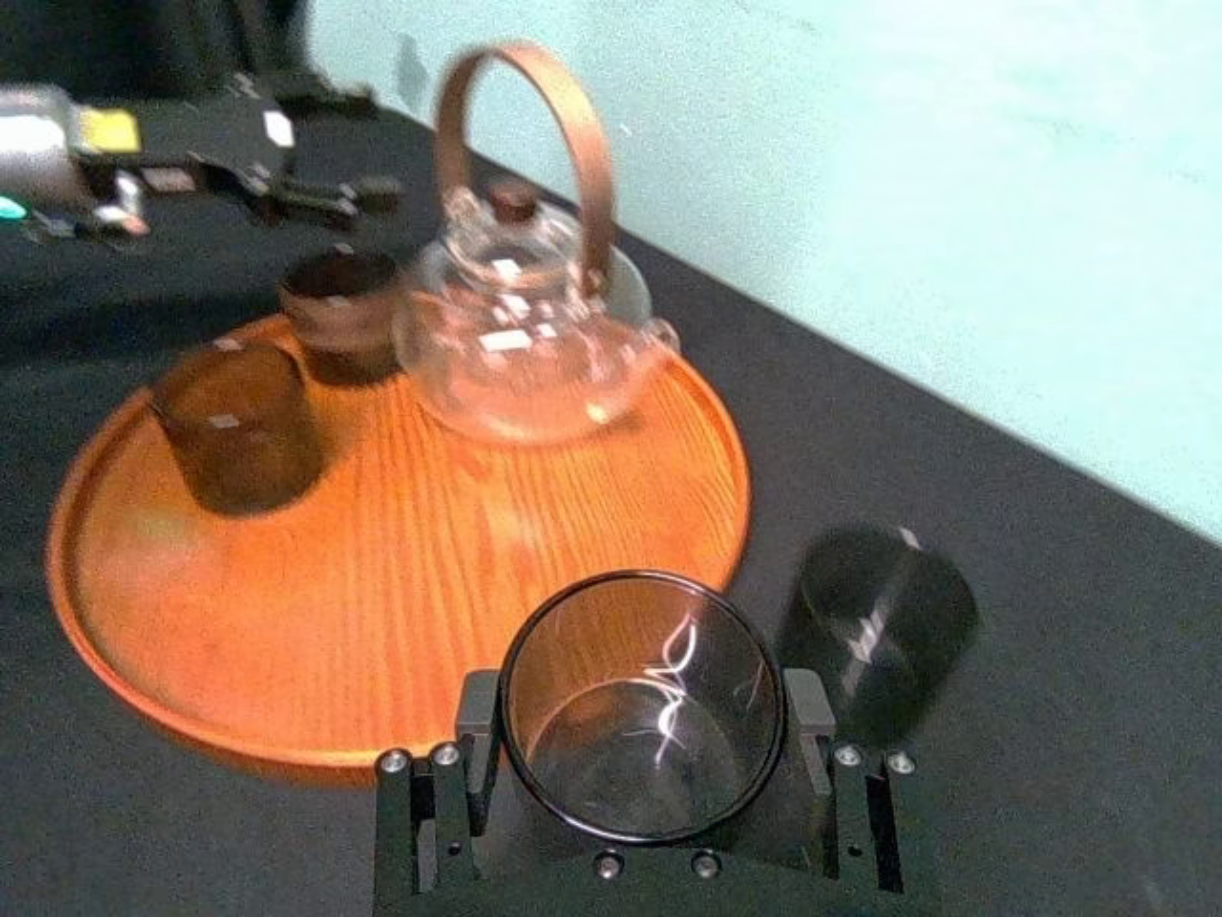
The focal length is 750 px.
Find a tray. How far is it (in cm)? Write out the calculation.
Position in the image: (302, 639)
Endpoints: (52, 598), (738, 557)
Span in the image = √((738 - 52)² + (598 - 557)²) = 687 px
Actual span ≈ 28.5 cm
Depth = focal length · actual span / span in the image = 750 · 28.5 / 687 = 31.1 cm
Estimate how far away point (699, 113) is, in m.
0.53
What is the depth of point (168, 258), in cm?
56.6
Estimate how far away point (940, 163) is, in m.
0.42
